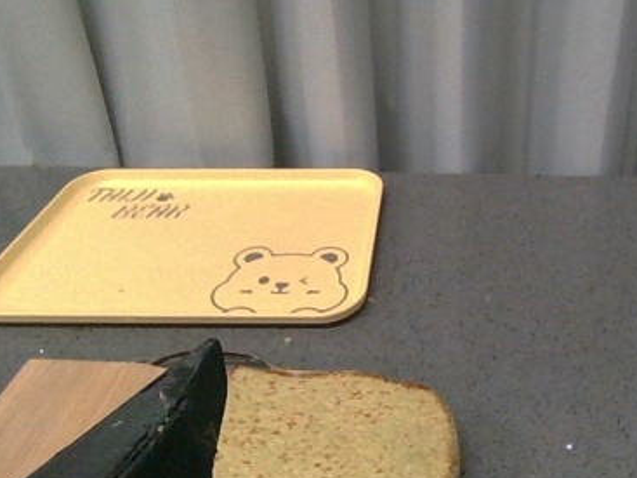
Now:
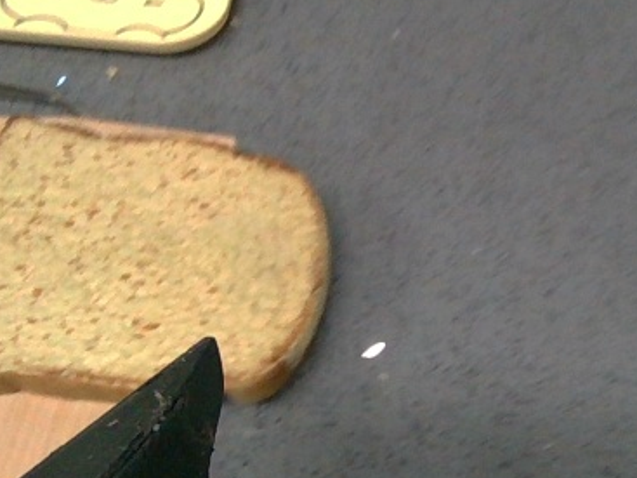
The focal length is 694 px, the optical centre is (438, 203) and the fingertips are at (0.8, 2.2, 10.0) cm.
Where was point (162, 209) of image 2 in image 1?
[339, 419]
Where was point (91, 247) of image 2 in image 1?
[292, 447]
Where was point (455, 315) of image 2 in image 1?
out of view
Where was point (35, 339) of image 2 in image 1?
out of view
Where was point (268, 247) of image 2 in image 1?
[415, 440]
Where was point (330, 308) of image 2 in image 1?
out of view
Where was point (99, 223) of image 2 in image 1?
[297, 430]
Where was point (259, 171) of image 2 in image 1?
[403, 390]
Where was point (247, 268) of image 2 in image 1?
[402, 455]
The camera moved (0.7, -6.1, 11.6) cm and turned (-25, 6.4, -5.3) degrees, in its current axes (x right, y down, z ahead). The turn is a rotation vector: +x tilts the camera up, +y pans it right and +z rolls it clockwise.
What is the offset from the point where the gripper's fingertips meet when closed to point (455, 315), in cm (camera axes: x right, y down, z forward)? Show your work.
In image 1: out of view, so can't triangulate
Depth by eye: about 30.1 cm
Right of the camera = (x - centre x) * depth / focal length = (455 - 438) * 30.1 / 694 = 0.7 cm
Down from the camera = (y - centre y) * depth / focal length = (315 - 203) * 30.1 / 694 = 4.9 cm
Offset = (right, down, depth) - fingertips = (0.7, 4.9, 30.1) - (0.8, 2.2, 10.0) = (-0.1, 2.7, 20.1) cm
Is that point where the fingertips would close? no
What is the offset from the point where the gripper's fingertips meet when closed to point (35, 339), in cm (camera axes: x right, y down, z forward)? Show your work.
In image 1: out of view, so can't triangulate
Depth by eye: about 24.3 cm
Right of the camera: about -14.3 cm
Down from the camera: about 4.8 cm
Offset = (right, down, depth) - fingertips = (-14.3, 4.8, 24.3) - (0.8, 2.2, 10.0) = (-15.1, 2.6, 14.3) cm
Is that point where the fingertips would close? no
